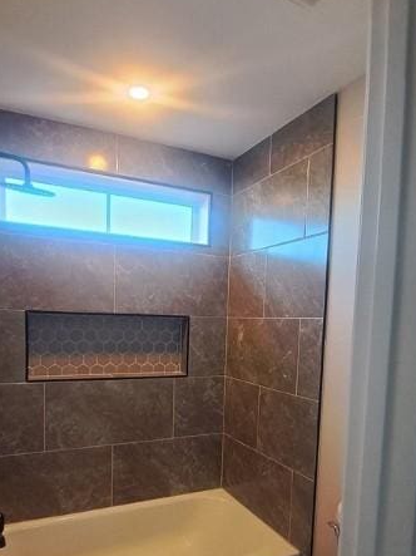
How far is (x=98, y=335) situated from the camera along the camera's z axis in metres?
2.05

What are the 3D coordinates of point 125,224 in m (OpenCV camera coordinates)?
(-0.50, -0.29, 2.23)

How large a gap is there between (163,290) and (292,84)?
1.14 metres

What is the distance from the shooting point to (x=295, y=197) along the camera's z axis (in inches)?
78.6

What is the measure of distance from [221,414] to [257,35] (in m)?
1.90

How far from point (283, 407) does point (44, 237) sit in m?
1.53

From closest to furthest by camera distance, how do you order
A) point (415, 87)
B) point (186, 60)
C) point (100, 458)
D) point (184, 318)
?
point (415, 87) → point (186, 60) → point (100, 458) → point (184, 318)

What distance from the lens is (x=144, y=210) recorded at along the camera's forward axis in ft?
7.58

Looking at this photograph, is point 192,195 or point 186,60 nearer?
point 186,60

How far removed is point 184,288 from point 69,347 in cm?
76

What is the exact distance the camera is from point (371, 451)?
0.55 meters

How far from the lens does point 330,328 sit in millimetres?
1703

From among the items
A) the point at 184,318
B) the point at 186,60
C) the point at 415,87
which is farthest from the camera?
the point at 184,318

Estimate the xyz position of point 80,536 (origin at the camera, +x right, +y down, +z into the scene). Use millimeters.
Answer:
(-705, 1433, 1728)

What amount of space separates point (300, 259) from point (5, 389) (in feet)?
5.38

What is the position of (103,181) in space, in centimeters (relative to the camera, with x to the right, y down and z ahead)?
(-61, -52, 217)

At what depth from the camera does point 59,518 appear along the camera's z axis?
1715 mm

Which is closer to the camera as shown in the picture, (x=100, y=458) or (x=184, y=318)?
(x=100, y=458)

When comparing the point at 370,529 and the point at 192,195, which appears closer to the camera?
the point at 370,529

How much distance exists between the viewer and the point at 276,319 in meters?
1.98

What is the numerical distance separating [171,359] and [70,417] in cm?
69

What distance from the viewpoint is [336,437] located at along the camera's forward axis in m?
1.58

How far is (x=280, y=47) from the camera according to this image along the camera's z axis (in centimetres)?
155
